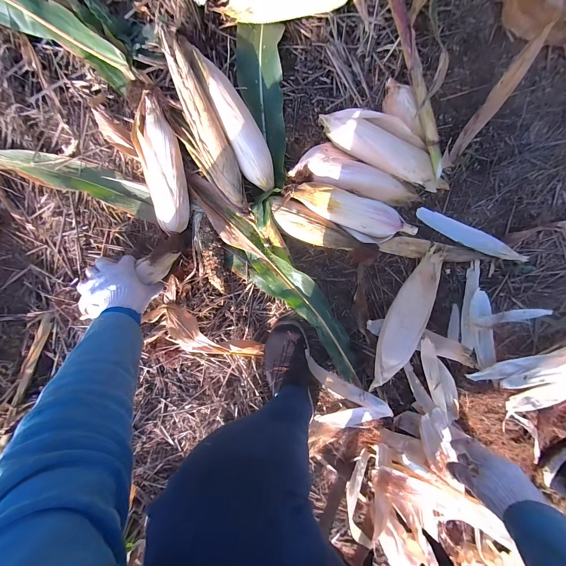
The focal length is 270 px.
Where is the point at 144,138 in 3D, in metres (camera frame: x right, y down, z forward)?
(-0.240, -0.250, 0.460)

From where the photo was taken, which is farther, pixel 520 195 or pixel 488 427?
pixel 488 427

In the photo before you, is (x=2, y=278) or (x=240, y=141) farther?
(x=2, y=278)

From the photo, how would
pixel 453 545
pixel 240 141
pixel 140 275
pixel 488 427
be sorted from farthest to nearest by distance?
pixel 453 545
pixel 488 427
pixel 140 275
pixel 240 141

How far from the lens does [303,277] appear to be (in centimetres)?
53.8

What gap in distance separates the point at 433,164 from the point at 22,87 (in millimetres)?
769

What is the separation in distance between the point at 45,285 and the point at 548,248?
1.056m

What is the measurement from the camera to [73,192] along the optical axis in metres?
0.544

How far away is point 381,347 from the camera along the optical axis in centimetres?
54.9

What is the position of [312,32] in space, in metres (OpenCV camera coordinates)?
(0.056, -0.470, 0.502)

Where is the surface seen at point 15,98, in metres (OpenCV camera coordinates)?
(-0.495, -0.341, 0.495)

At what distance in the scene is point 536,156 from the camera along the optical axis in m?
0.512

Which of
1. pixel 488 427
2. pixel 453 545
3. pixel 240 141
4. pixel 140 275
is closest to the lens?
pixel 240 141

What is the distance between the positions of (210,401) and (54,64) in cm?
73.8

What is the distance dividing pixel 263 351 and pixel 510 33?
2.538 ft

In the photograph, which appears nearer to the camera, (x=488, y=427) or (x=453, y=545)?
(x=488, y=427)

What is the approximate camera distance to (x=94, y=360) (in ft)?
1.130

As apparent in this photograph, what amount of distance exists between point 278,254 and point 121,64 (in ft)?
1.411

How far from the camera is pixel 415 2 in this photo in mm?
436

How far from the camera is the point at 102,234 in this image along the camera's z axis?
55.9 cm

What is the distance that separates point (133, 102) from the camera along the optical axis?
17.63 inches

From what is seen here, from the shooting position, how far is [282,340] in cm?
56.2

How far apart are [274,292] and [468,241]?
39.4cm
